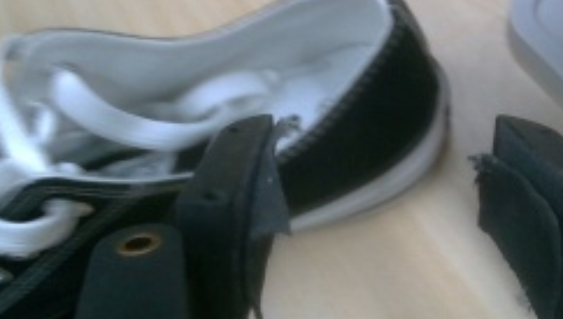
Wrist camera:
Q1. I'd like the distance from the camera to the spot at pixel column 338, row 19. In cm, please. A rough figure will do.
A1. 17 centimeters

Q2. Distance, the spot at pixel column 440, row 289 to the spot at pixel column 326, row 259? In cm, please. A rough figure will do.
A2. 4 centimeters

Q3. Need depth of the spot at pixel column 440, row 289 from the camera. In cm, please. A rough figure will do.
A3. 17 centimeters

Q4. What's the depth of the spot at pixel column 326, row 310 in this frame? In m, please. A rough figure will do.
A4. 0.19 meters

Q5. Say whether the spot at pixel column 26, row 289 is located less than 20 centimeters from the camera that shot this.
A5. Yep

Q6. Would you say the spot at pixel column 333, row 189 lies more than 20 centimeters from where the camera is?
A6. Nope

